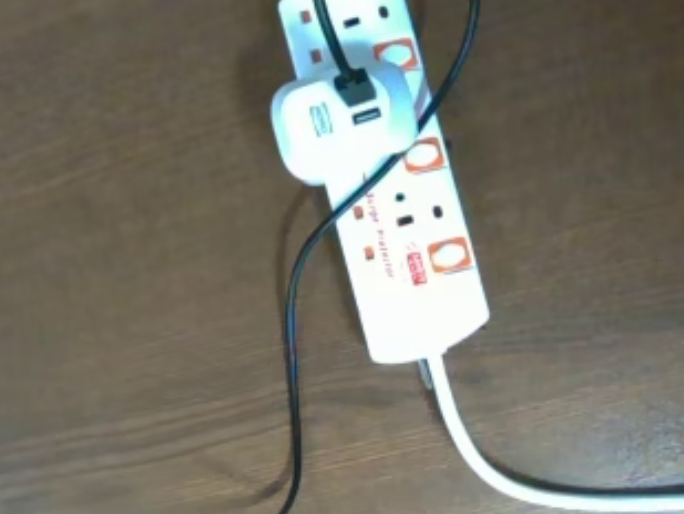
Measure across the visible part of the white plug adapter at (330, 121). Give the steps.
Physical size ≈ 6.8 cm
Opposite edges: (278, 135), (413, 101)
Size in pixels = √((413 - 278)² + (135 - 101)²) = 139 px
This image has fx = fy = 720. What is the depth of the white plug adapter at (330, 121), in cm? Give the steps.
Distance from the camera = focal length · physical size / size in pixels = 720 · 6.8 / 139 = 35.2 cm
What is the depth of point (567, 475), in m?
0.39
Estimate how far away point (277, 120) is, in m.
0.36
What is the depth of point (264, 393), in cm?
41.9
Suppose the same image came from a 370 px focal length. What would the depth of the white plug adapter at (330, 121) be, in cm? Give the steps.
Distance from the camera = focal length · physical size / size in pixels = 370 · 6.8 / 139 = 18.1 cm
